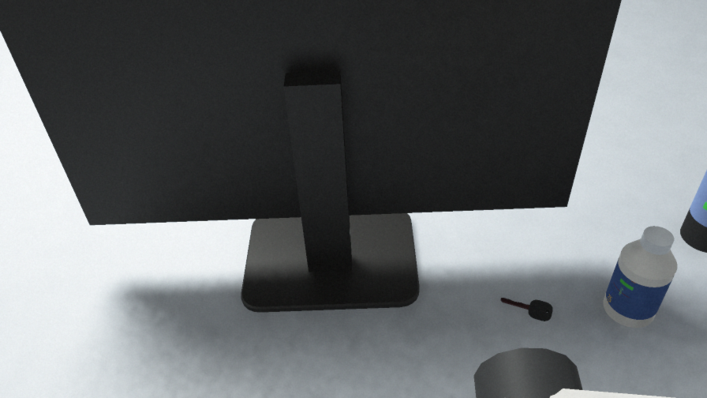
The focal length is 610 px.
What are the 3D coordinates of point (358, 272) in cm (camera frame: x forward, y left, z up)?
(76.2, -0.6, -9.3)

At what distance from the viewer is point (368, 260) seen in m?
0.777

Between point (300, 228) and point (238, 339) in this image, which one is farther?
point (300, 228)

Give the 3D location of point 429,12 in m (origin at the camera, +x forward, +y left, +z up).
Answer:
(0.567, -0.071, 0.174)

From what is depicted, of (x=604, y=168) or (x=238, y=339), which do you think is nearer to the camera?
(x=238, y=339)

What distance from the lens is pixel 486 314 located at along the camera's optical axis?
0.719 metres

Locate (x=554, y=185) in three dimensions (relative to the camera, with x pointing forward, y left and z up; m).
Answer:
(0.711, -0.236, 0.015)

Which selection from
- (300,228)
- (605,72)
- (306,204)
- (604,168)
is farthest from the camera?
(605,72)

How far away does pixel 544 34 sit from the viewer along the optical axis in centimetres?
58.3

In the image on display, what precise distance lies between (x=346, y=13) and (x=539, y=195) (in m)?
0.323

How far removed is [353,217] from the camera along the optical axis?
0.838 m

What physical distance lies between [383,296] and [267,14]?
35.4cm

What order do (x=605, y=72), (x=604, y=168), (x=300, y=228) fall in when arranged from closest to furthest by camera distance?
1. (x=300, y=228)
2. (x=604, y=168)
3. (x=605, y=72)

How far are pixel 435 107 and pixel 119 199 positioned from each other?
0.384m

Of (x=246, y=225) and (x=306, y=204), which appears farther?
(x=246, y=225)

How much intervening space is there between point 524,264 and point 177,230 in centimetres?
47.1

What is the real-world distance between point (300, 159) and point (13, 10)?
30.1 centimetres

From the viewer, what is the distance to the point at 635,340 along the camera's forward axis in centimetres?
68.4

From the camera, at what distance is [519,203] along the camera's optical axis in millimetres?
729

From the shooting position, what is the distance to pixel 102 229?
85.5 centimetres

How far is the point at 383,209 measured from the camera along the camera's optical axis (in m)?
0.733

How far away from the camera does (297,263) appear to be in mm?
779

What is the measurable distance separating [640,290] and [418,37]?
1.192 feet
